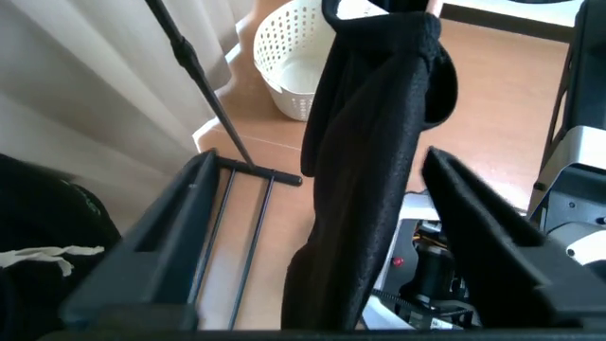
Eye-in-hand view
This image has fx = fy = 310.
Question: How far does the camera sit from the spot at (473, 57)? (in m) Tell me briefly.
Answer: From the viewpoint of this photo, the spot at (473, 57) is 1.380 metres away.

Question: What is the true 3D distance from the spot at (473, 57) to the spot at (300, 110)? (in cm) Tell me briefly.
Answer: A string stretched from the spot at (473, 57) to the spot at (300, 110) would measure 86.3 centimetres.

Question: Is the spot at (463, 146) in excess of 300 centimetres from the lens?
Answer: no

